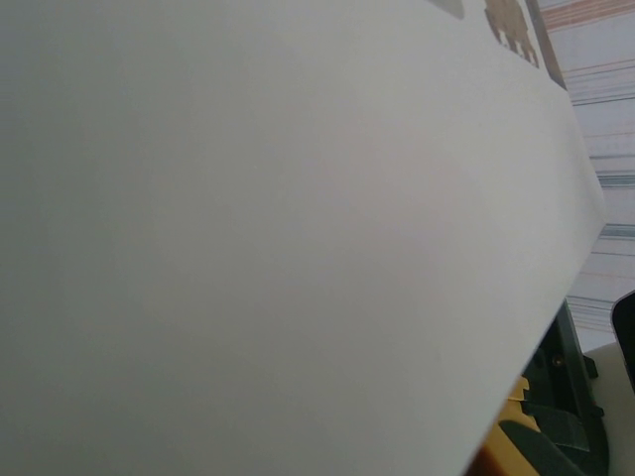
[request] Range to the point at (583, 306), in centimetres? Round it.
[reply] 59 cm
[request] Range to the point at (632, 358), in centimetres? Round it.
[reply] 13 cm
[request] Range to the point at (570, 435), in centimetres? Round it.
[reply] 11 cm
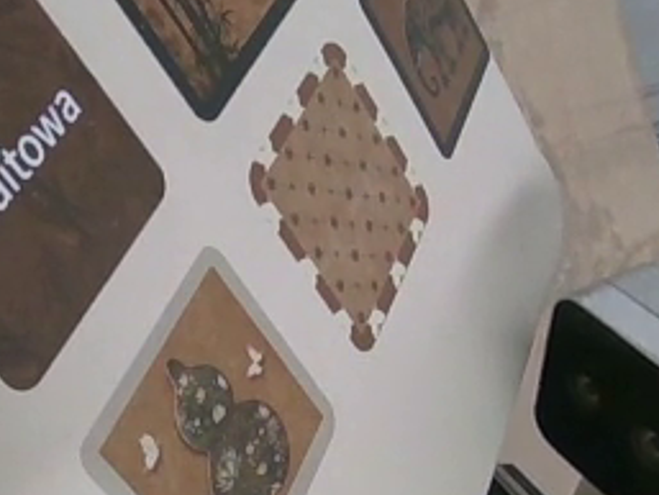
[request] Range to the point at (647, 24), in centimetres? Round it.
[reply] 65 cm
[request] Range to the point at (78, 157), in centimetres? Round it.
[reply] 12 cm
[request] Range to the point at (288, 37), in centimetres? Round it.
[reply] 16 cm
